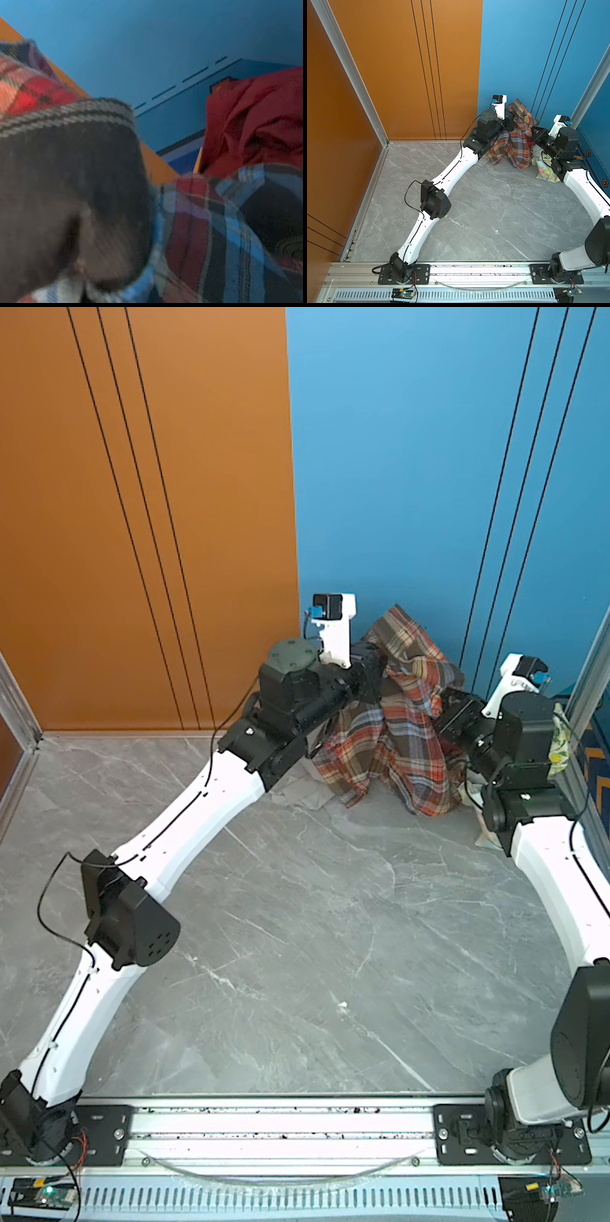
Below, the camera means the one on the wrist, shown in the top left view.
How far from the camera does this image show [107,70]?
0.459m

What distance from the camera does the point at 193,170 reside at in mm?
581

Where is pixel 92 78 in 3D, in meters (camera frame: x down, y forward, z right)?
(-0.082, 0.468, -0.071)

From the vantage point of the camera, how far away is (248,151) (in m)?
0.418

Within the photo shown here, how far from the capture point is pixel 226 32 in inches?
16.19

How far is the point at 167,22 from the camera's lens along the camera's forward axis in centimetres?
40.5

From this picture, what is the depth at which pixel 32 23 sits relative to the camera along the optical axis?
41.1 centimetres

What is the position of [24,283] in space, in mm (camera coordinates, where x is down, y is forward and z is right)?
(25, 90, -27)

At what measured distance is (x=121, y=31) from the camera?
41.6 cm

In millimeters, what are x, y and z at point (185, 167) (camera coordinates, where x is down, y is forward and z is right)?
(14, 583, 44)

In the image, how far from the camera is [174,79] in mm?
462

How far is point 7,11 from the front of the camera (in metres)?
0.401
